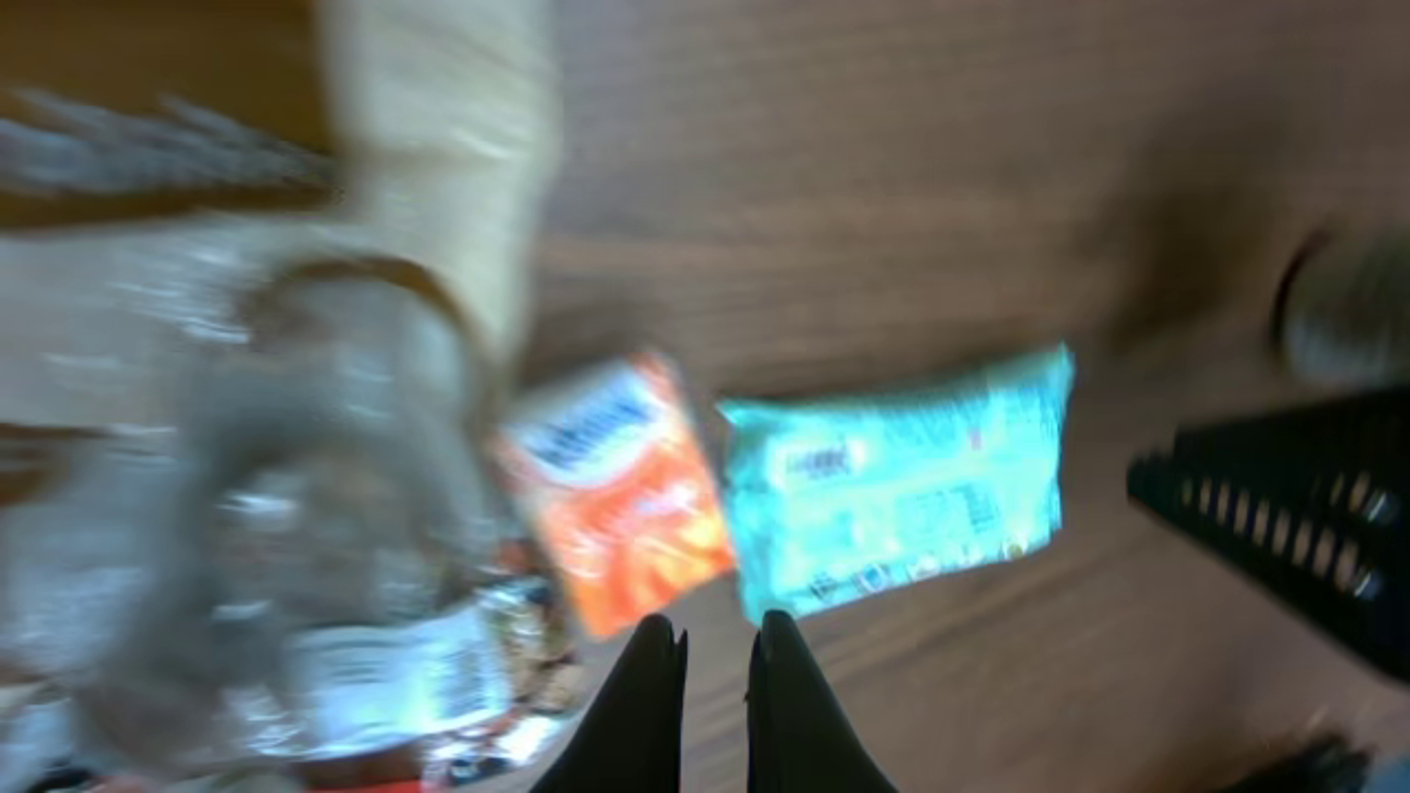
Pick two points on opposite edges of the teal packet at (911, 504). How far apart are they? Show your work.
Actual size ≈ 7.0 cm
Edge pixels: (893, 393), (923, 578)
Size in pixels = √((923 - 893)² + (578 - 393)²) = 187 px
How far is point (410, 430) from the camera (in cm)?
17.8
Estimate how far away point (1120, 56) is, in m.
0.241
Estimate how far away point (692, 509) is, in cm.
21.0
